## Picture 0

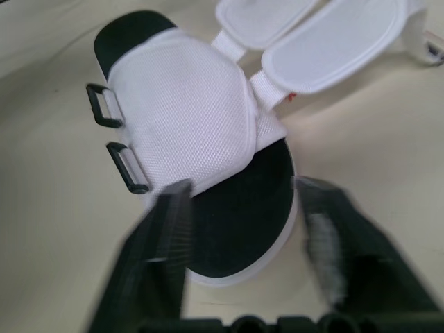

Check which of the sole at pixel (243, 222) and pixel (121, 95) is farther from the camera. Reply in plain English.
Checking the sole at pixel (243, 222) against pixel (121, 95), the farther from the camera turns out to be pixel (121, 95).
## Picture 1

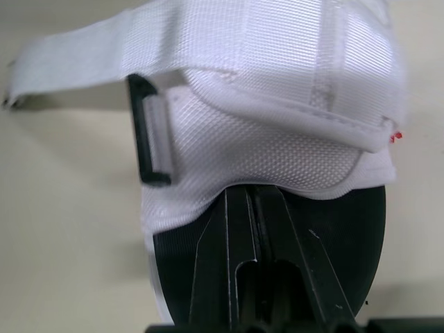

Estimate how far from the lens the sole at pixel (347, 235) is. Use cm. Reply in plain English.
The depth at the sole at pixel (347, 235) is 9.3 centimeters.
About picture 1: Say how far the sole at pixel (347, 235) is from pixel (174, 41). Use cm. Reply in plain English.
Straight-line distance, the sole at pixel (347, 235) to pixel (174, 41): 8.4 centimeters.
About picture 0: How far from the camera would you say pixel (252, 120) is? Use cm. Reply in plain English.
The estimated depth of pixel (252, 120) from the camera is 15.1 centimeters.
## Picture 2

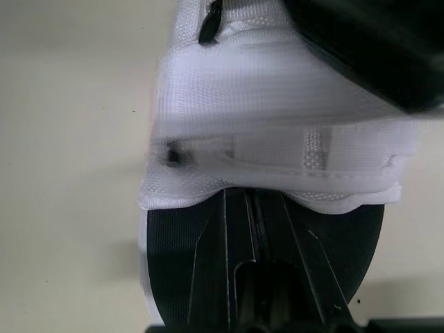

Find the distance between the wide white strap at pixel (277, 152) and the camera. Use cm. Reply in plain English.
The depth at the wide white strap at pixel (277, 152) is 8.1 centimeters.
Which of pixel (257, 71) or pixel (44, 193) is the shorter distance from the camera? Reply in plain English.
Pixel (257, 71) and pixel (44, 193) differ in depth, and the closer of them is pixel (257, 71).
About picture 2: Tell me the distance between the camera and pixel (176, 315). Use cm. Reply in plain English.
Looking through the camera, pixel (176, 315) is about 9.2 centimeters away.
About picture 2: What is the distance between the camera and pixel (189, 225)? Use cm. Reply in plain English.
Pixel (189, 225) is at a depth of 9.5 centimeters.
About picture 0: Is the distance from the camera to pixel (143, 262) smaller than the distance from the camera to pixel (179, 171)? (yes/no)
Yes.
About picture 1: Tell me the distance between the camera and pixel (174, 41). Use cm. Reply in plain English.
The depth of pixel (174, 41) is 7.7 centimeters.
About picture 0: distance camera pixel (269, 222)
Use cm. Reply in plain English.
The picture puts pixel (269, 222) at a depth of 14.3 centimeters.
